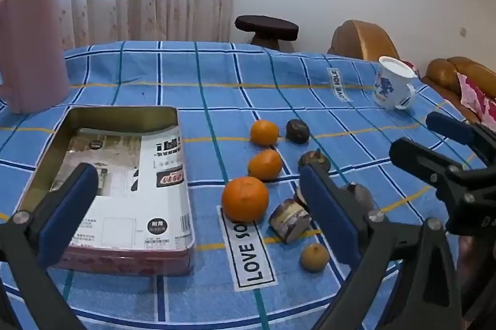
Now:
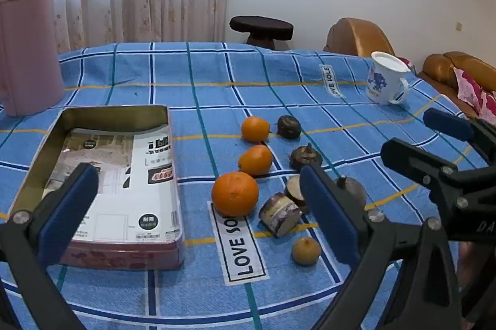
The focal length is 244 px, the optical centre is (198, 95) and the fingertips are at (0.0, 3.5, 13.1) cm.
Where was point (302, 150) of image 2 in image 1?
[311, 155]
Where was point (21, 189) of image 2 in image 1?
[27, 190]
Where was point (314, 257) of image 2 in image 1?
[322, 263]
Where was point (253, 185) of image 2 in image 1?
[264, 190]
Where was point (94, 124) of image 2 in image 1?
[100, 124]
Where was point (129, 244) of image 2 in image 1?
[138, 250]
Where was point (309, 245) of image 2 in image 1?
[318, 252]
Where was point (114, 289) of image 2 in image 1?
[122, 295]
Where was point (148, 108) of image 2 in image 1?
[157, 109]
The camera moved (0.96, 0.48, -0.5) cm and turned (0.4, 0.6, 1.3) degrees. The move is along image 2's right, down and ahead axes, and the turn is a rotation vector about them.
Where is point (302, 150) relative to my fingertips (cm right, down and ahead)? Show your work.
Same point in image 1: (311, 155)
Lens distortion: too large to triangulate
Depth by eye ≈ 27.9 cm
Right of the camera ≈ 13.1 cm
Down from the camera ≈ 6.9 cm
From the fingertips = (right, down, depth) - fingertips = (13.1, 6.9, 27.9) - (0.0, 3.5, 13.1) = (13.1, 3.4, 14.8) cm
Would the fingertips close on that exact spot? no
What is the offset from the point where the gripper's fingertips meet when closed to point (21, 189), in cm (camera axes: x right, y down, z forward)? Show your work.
Same point in image 1: (27, 190)
Lens distortion: too large to triangulate
Depth by eye ≈ 16.9 cm
Right of the camera ≈ -16.3 cm
Down from the camera ≈ 8.7 cm
From the fingertips = (right, down, depth) - fingertips = (-16.3, 8.7, 16.9) - (0.0, 3.5, 13.1) = (-16.3, 5.2, 3.8) cm
Would the fingertips close on that exact spot? no
